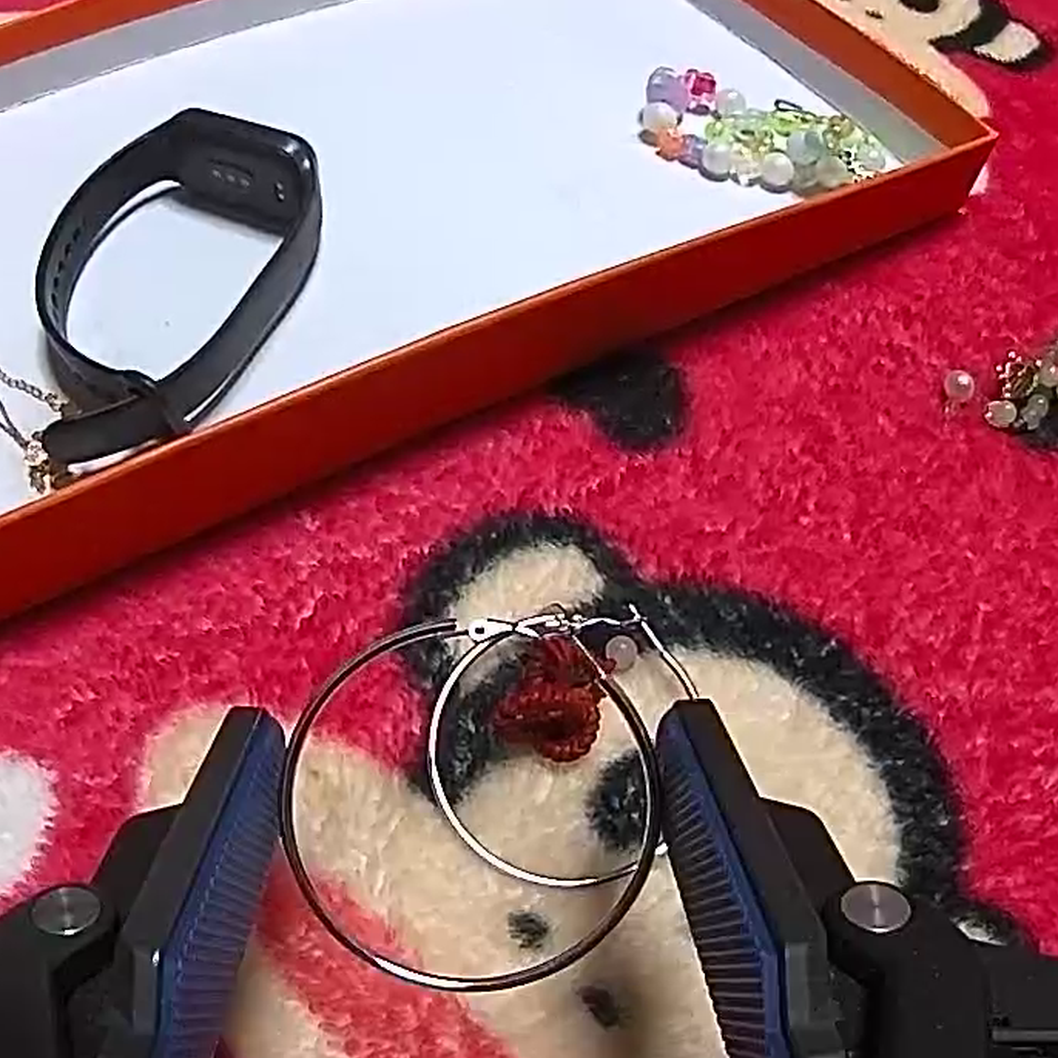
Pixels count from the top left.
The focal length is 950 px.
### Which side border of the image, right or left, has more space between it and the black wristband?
right

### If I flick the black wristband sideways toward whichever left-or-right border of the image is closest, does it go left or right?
left

